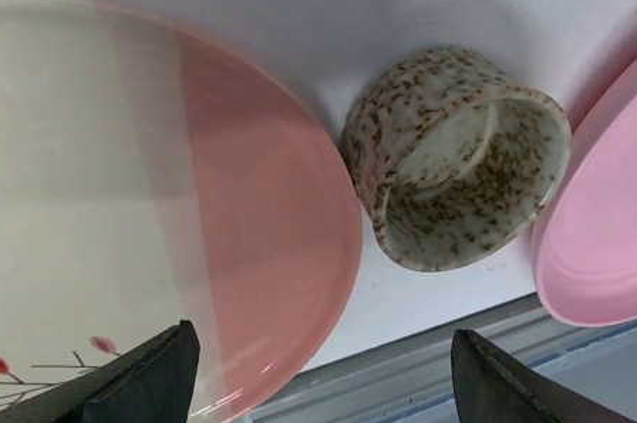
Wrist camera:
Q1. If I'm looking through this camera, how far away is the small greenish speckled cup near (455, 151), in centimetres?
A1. 21.3 cm

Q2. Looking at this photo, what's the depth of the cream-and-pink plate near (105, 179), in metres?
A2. 0.169 m

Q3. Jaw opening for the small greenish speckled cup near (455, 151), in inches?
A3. 2.6 in

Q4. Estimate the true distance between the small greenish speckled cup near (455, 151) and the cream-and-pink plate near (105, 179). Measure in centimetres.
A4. 12.5 cm

